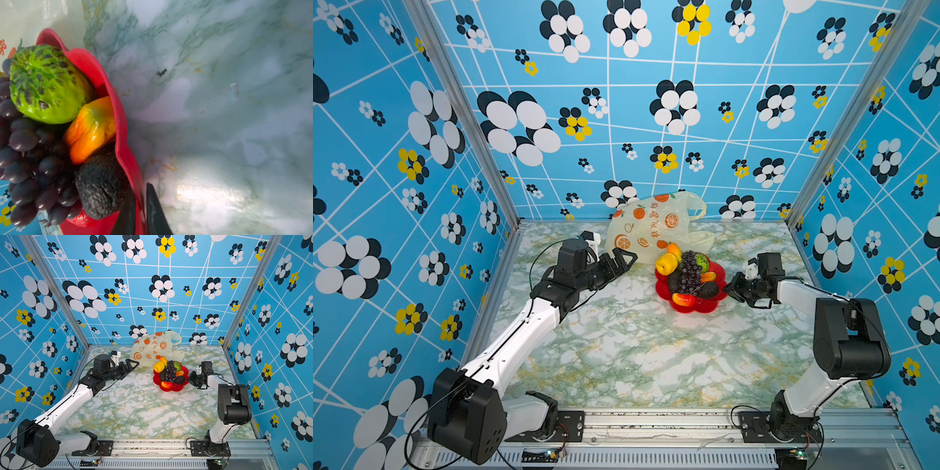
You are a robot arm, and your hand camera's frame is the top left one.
Please check if the green round fruit at <45, 86>'s width goes beyond 3.6 centimetres. Yep.
Please tell me the depth of the orange mango at <91, 128> as seen from the camera. Estimated at 9.9 centimetres.
What is the distance between the camera and the dark avocado at <101, 185>? Looks like 9.5 centimetres.
